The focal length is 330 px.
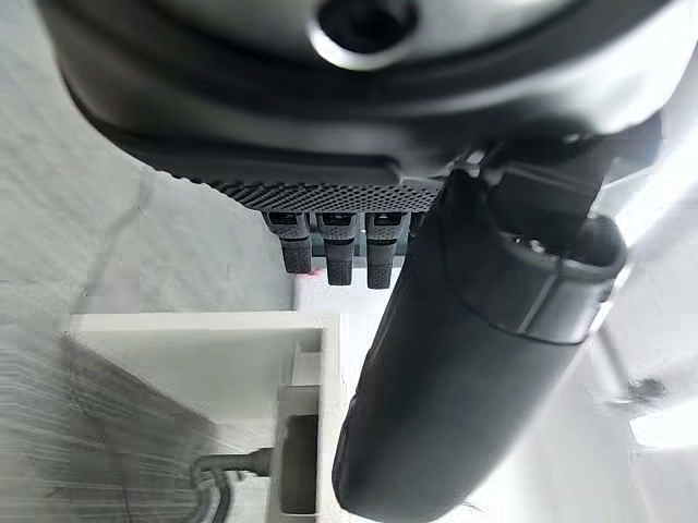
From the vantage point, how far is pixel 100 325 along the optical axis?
2.858 feet

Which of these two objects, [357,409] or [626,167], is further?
[357,409]

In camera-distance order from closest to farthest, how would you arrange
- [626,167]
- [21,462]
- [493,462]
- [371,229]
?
[626,167]
[493,462]
[371,229]
[21,462]

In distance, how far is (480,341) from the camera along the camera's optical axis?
6.1cm

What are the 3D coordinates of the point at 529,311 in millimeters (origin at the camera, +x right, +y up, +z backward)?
(29, -6, -57)

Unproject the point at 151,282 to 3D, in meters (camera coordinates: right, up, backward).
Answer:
(-0.748, -0.031, -1.155)

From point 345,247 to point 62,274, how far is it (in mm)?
963

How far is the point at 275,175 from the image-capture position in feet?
0.238

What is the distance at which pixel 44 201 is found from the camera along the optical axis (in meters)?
0.771

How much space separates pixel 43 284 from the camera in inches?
30.06

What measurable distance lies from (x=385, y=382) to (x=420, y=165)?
0.049 m

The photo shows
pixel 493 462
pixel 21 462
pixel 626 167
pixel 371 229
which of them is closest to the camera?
pixel 626 167

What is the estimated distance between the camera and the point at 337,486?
10.0cm

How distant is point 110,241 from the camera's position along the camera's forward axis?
975mm

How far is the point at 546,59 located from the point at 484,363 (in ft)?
0.163

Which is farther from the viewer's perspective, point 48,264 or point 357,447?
point 48,264

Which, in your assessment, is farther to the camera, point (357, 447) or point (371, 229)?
point (371, 229)

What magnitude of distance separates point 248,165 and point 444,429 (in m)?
0.072

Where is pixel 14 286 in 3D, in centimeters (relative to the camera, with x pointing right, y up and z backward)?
(-75.1, -2.6, -69.6)

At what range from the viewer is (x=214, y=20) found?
0.153 ft

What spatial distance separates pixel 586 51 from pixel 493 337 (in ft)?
0.146

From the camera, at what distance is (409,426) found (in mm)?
76

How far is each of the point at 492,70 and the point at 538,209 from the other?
0.022 meters
